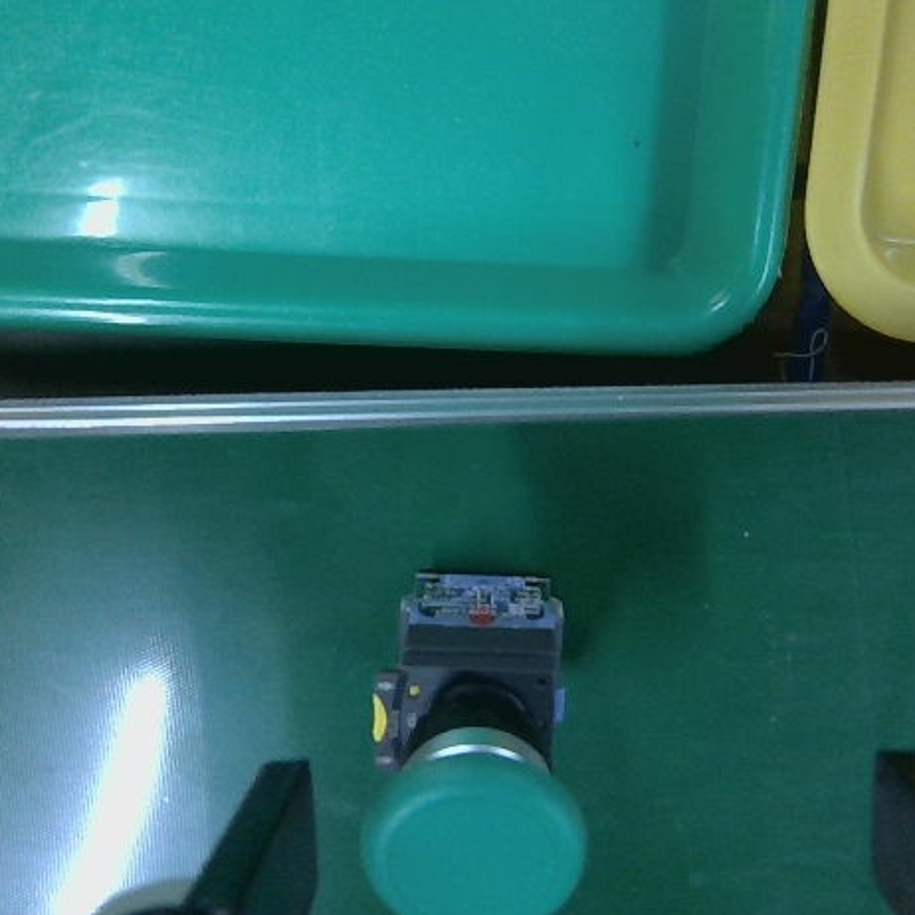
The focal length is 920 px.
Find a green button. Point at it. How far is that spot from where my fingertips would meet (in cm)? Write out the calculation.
Where the fingertips would meet: pixel (586, 775), depth ~ 16.0 cm
Green button: pixel (472, 834), depth ~ 16.6 cm
Ahead = object depth - fingertip depth = 16.6 - 16.0 = 0.6 cm
Right of the fingertips ~ -2.0 cm
Down from the fingertips ~ 1.3 cm
Straight-line distance = sqrt(ahead**2 + right**2 + down**2) = sqrt(0.6**2 + (-2.0)**2 + 1.3**2) = 2.5 cm
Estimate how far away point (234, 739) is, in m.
0.229
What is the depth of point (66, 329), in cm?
24.2
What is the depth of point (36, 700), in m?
0.225
